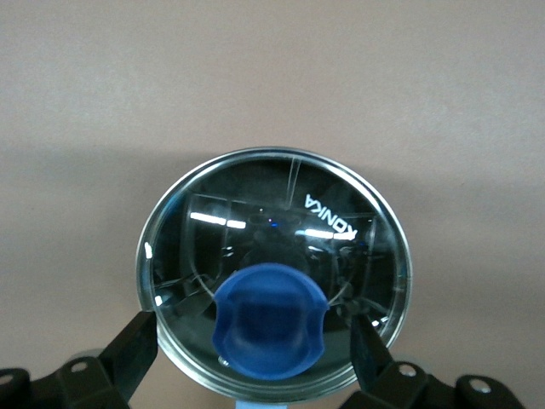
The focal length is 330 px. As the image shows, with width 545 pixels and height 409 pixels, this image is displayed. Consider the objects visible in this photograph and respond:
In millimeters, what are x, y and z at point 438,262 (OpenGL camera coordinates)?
(141, -47, -283)

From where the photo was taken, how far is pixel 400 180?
272 millimetres

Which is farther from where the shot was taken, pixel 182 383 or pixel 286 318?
pixel 182 383

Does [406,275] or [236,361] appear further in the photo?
[406,275]

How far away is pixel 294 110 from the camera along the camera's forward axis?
265 millimetres

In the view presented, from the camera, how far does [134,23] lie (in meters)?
0.258

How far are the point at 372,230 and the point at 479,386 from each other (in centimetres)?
11.9

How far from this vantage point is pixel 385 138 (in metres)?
0.266

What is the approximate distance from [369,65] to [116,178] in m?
0.228

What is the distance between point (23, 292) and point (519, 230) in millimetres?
446

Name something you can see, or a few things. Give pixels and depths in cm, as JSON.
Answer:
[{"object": "blue knob", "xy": [268, 329], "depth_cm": 16.1}]

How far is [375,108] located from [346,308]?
0.156 m

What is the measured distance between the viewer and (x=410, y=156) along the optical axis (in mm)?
268

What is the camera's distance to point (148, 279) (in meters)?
0.209

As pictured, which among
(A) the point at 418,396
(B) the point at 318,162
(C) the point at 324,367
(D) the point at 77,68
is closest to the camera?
(A) the point at 418,396

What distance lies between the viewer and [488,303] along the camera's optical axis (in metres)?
0.288

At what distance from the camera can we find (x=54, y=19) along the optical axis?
259 mm

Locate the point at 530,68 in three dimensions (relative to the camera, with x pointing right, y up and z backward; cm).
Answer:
(19.7, 10.8, -25.3)
